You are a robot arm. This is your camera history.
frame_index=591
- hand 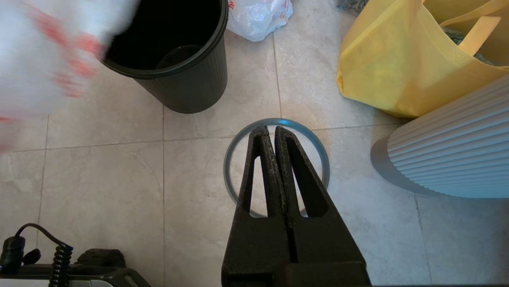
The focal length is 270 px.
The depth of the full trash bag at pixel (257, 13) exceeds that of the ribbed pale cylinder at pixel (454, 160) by 8.1 in.
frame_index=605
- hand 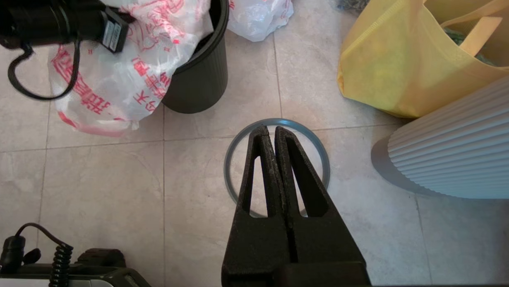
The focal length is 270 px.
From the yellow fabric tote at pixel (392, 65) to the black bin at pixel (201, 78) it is 15.1 in.
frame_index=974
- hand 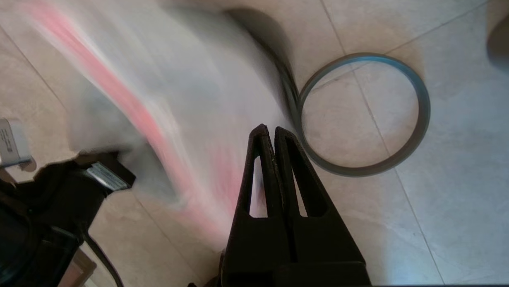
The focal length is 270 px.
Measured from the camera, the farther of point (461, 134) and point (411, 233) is point (411, 233).
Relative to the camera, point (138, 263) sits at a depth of 31.8 in.
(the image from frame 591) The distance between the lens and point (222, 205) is 25.2 in.
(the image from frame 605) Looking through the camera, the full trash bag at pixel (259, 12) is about 24.8 in away.
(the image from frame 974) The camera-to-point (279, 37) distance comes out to 19.8 in.
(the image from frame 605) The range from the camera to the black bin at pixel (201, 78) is 20.1 in.
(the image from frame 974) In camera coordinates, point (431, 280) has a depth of 26.5 in.
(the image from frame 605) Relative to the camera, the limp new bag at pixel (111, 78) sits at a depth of 15.7 in.
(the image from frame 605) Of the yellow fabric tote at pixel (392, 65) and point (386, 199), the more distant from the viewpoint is point (386, 199).
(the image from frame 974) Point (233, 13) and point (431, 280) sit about 31.1 in from each other.
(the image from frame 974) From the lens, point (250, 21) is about 19.6 in away.
